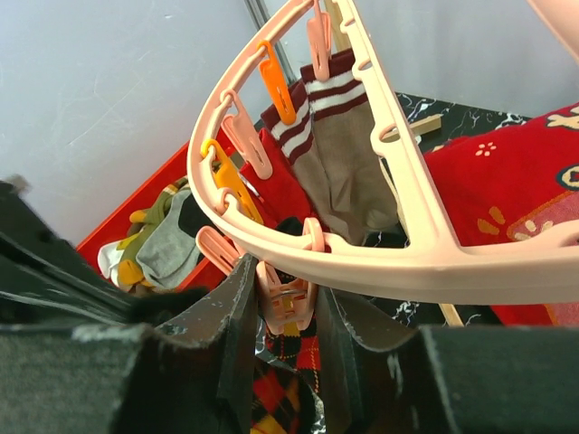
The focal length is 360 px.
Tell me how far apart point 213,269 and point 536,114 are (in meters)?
0.591

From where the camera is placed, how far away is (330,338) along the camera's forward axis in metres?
0.085

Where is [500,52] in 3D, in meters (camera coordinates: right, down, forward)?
(0.321, -0.259, 0.540)

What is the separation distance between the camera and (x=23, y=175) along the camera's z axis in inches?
24.37

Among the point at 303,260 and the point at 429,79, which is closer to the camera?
the point at 303,260

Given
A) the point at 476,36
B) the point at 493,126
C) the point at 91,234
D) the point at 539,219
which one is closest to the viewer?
the point at 539,219

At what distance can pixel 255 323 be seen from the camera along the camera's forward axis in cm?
11.3

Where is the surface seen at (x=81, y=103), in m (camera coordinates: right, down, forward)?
(-0.384, -0.213, 0.637)

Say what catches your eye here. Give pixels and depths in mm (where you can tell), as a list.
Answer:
- striped taupe sock (339, 154)
- argyle sock (303, 362)
- pink clip (289, 303): 130 mm
- red sock (280, 181)

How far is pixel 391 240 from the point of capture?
54.3 centimetres

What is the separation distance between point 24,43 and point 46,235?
549mm

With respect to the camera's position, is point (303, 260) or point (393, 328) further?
point (303, 260)

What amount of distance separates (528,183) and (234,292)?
384mm

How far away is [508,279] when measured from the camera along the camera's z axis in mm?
78

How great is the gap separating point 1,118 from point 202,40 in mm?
396

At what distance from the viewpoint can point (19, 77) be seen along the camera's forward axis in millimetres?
563

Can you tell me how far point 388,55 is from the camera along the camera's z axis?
2.254 ft

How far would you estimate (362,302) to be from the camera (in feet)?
0.308
